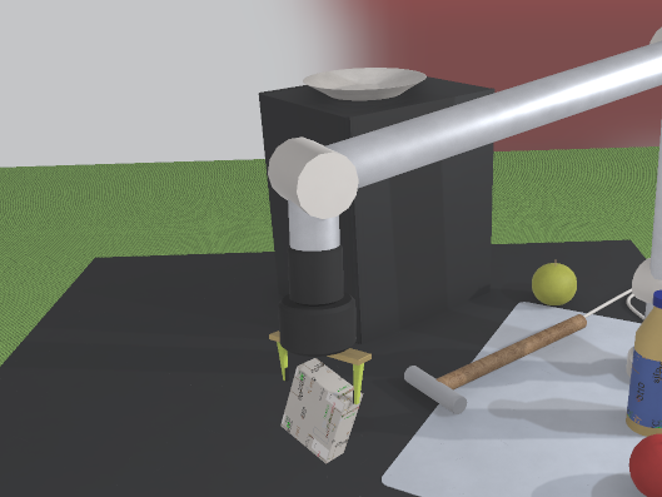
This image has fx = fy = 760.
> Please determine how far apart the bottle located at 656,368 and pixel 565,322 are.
29.3cm
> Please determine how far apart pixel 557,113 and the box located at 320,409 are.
41.7cm
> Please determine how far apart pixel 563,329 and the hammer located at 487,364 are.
17.0cm
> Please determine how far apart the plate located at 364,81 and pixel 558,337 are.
54.7cm
